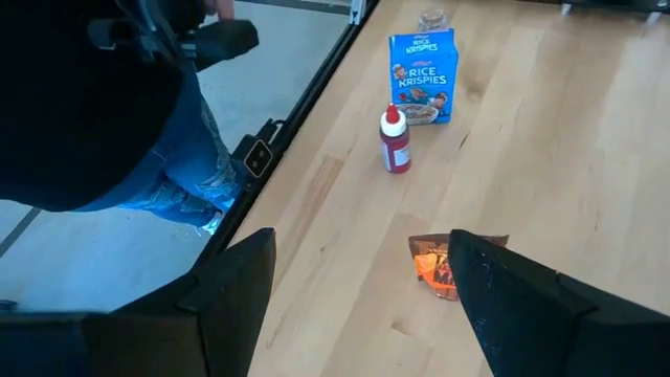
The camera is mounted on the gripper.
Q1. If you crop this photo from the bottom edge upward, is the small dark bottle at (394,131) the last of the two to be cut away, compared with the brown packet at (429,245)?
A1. yes

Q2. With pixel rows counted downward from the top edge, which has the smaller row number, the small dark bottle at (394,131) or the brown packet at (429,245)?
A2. the small dark bottle

